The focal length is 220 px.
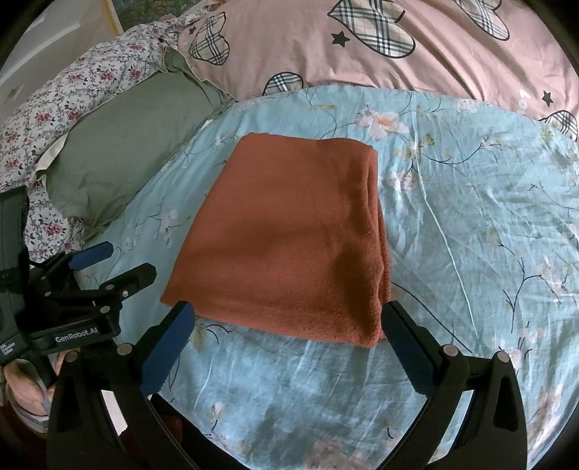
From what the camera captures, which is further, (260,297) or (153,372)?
(260,297)

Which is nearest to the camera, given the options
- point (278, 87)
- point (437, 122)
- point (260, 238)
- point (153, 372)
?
point (153, 372)

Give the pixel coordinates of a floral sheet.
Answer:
(53, 109)

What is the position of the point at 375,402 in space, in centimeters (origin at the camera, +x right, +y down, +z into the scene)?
(7.0, 12.9, 13.1)

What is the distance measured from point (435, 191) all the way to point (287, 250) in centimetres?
22.5

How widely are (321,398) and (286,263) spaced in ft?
0.425

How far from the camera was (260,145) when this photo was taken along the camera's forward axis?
0.349 metres

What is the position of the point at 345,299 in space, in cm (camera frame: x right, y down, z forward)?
(4.9, 5.0, 17.8)

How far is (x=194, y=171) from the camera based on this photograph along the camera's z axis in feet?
1.502

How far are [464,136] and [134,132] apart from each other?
0.758m

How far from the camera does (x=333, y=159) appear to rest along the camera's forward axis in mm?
286

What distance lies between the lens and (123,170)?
1.443 feet

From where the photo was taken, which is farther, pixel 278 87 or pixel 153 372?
pixel 278 87

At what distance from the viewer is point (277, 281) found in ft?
0.672

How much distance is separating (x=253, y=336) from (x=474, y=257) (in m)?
0.244

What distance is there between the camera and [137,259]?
0.327m

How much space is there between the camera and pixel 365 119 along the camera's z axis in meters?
0.382

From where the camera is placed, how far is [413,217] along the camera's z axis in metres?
0.245
